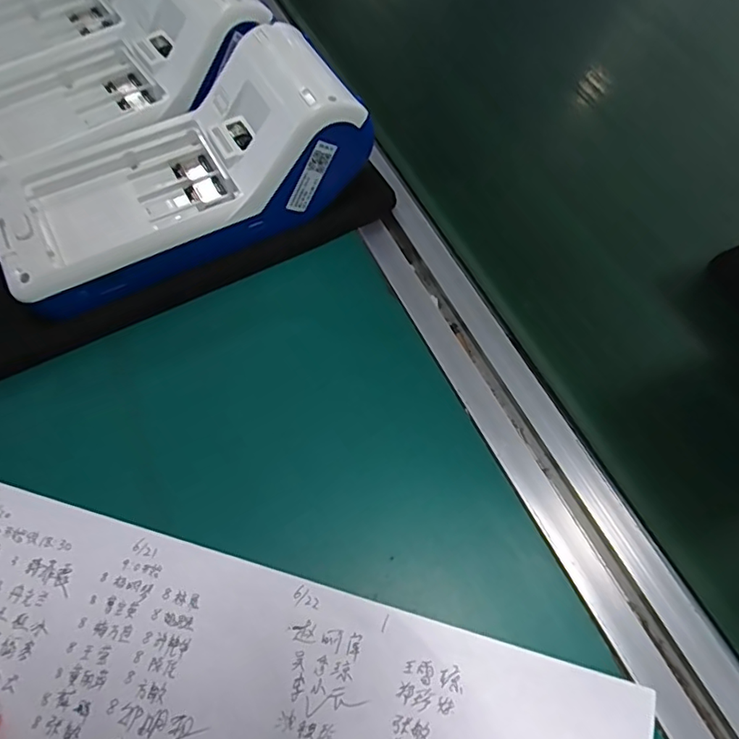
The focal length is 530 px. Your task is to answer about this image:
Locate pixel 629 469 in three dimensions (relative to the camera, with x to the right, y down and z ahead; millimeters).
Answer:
(120, 47, 239)

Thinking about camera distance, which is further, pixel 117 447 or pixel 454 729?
pixel 117 447

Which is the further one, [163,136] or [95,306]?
[163,136]

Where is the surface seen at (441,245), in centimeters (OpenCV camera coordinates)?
(4.1, -6.9, 30.1)

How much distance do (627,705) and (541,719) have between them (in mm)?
32

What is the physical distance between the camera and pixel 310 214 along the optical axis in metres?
0.294

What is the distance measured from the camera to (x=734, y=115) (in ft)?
3.227

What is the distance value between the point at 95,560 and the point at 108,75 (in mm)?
287

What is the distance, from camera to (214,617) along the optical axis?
209 millimetres

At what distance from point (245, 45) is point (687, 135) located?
1.041 metres

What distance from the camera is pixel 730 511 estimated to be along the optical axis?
240 mm

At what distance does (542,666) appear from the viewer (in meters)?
0.195

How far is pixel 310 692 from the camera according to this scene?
0.638 feet

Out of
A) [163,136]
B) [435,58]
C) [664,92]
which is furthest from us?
[664,92]

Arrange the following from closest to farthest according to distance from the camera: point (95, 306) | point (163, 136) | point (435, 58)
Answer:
1. point (95, 306)
2. point (163, 136)
3. point (435, 58)

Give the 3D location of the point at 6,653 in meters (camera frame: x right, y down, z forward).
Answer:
(-0.142, 0.111, 0.202)

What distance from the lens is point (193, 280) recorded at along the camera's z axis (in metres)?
0.282

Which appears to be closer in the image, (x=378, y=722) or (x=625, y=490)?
(x=378, y=722)

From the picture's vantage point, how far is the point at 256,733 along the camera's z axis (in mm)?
188

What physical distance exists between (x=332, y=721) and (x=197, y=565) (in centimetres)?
8.1

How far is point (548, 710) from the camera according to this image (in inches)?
7.40

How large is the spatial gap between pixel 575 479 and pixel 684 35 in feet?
3.224

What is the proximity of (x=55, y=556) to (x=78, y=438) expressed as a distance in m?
0.125
